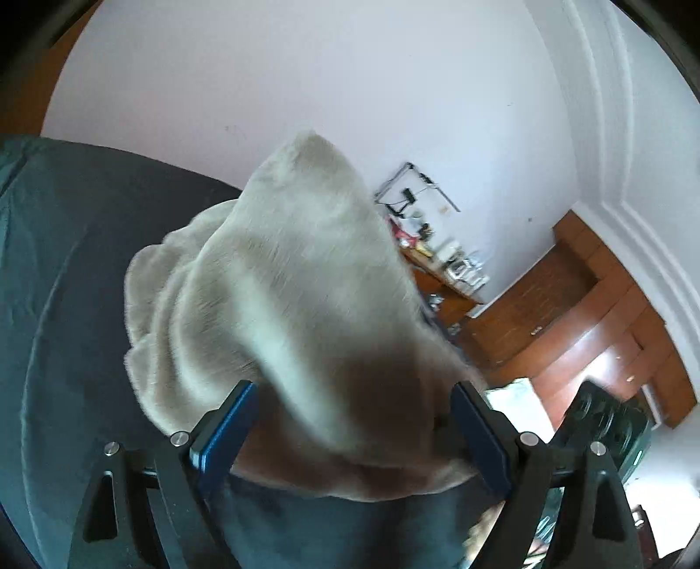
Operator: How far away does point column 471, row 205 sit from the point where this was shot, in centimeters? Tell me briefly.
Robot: Point column 471, row 205 appears at a camera distance of 206.3cm.
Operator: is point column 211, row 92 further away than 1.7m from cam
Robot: no
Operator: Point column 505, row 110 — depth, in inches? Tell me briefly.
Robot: Measured from the camera, point column 505, row 110 is 54.4in away.
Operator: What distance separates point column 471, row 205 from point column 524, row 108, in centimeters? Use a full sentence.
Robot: In the real scene, point column 471, row 205 and point column 524, row 108 are separated by 102.2cm, point to point.
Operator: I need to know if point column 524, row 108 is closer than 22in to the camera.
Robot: no
